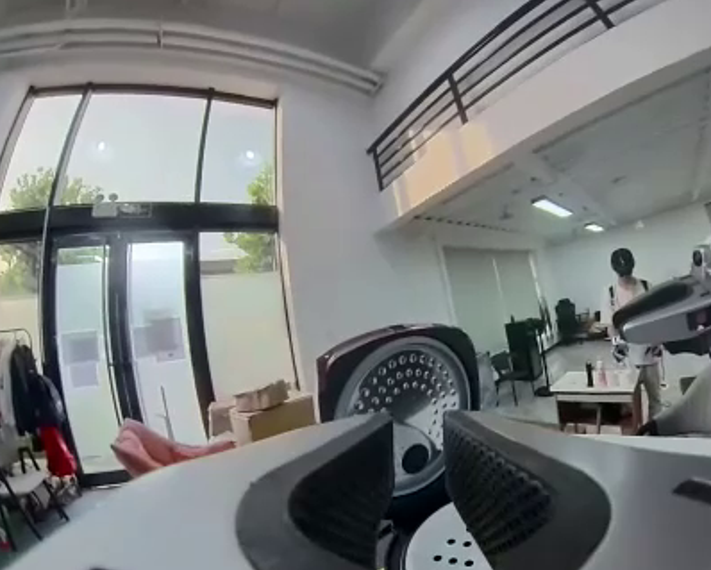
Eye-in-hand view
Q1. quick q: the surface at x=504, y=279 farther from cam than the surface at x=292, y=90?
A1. Yes.

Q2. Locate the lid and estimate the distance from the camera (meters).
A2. x=397, y=383, 0.36 metres

